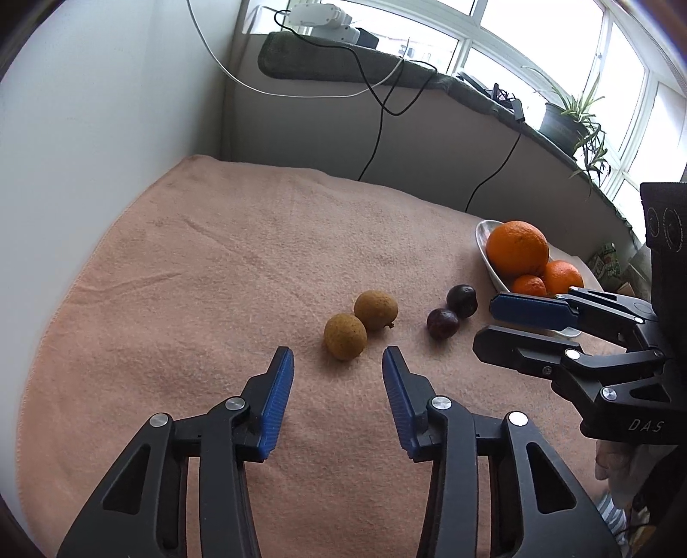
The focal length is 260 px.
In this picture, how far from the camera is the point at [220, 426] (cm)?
6.5
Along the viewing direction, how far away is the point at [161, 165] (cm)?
22.6
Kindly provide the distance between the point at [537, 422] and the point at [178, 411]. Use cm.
24.5
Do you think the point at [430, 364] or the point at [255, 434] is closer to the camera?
point at [255, 434]
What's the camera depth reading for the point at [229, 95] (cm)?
33.3
